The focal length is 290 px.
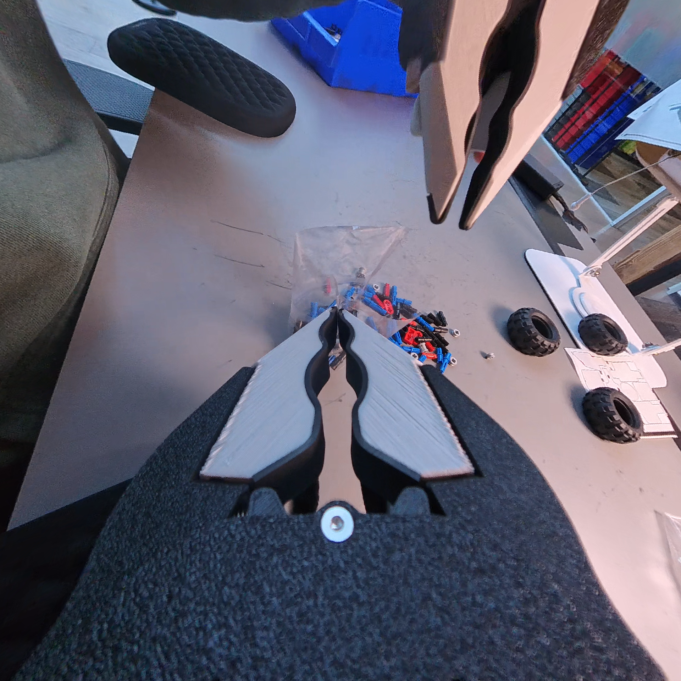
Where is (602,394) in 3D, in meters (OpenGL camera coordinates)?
(0.266, -0.055, -0.290)

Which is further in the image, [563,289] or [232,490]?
[563,289]

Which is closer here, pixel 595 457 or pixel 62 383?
pixel 62 383

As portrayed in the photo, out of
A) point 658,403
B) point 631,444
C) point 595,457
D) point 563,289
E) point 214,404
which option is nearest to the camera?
point 214,404

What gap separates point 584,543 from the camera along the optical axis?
222mm

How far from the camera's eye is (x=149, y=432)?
0.502 ft

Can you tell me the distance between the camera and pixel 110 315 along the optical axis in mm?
173

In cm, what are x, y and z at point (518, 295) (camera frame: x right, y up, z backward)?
(22.7, 5.7, -36.5)

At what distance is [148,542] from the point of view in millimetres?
52

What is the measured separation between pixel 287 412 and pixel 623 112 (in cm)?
567.9

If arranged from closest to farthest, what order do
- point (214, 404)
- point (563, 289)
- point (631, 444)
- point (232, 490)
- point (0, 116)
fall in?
point (232, 490) < point (214, 404) < point (0, 116) < point (631, 444) < point (563, 289)

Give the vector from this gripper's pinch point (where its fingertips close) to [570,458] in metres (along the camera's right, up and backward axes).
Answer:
(0.210, -0.122, -0.108)

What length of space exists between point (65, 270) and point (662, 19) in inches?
224.56

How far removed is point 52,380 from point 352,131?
445 mm

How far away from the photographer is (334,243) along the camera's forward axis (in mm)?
140

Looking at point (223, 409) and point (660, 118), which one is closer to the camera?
point (223, 409)

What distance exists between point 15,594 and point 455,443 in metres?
0.16

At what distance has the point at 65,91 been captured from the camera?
0.643 ft

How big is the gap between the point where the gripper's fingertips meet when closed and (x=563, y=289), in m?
0.42

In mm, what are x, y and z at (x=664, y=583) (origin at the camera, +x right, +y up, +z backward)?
(264, -198, -232)

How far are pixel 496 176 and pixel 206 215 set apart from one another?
213 millimetres

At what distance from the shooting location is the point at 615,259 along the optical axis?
2.74 metres

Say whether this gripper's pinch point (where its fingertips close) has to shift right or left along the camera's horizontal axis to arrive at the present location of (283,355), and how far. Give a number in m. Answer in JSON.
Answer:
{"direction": "left", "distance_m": 0.020}

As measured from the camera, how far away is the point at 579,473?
256 millimetres

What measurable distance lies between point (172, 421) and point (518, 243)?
0.50m

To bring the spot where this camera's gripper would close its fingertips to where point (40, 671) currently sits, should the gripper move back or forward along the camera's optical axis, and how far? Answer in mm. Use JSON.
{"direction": "back", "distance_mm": 113}

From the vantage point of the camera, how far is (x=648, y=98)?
131.89 inches
